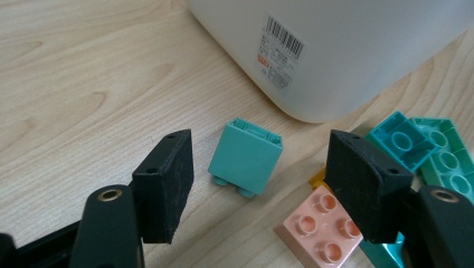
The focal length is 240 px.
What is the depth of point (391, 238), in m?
0.070
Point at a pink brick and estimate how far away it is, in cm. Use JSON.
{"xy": [318, 231], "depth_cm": 11.7}
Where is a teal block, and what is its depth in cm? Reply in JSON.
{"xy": [249, 149], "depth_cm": 12.4}
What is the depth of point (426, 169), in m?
0.155
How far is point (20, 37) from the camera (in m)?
0.170
